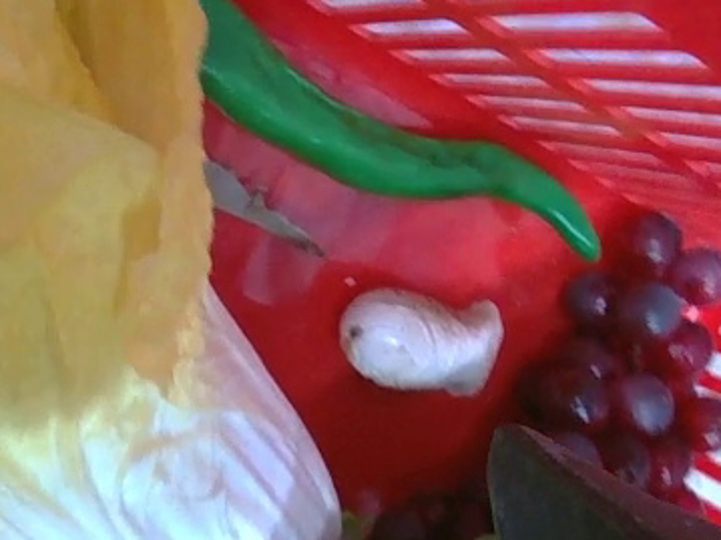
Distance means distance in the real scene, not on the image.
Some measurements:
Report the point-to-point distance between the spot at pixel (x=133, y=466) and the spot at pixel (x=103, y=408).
1.9cm
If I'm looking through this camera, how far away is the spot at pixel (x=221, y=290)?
24.4cm
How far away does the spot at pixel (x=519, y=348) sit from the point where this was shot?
30.4cm
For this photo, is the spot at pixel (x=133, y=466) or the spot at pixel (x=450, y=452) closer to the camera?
The spot at pixel (x=133, y=466)
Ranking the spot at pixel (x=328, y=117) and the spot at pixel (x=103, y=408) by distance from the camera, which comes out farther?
The spot at pixel (x=328, y=117)
